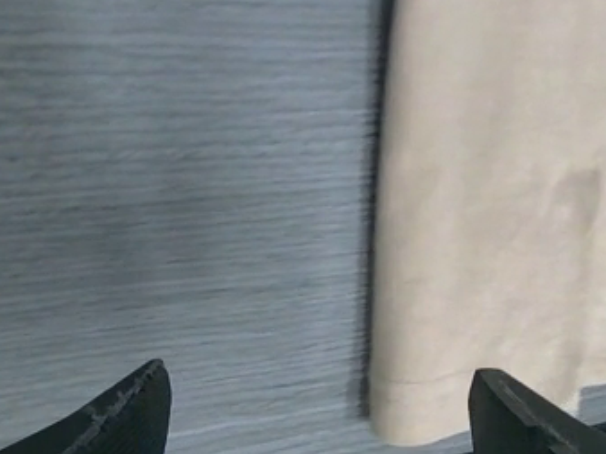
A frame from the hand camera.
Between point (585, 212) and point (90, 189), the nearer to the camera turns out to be point (90, 189).
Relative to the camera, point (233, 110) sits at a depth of 20.4 cm.
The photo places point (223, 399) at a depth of 21.9 cm.
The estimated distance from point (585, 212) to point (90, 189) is 17.1 cm.
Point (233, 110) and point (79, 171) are 4.5 cm apart.
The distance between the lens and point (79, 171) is 19.3 cm.
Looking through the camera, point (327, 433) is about 23.4 cm away.
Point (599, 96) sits 24.6 cm from the camera.
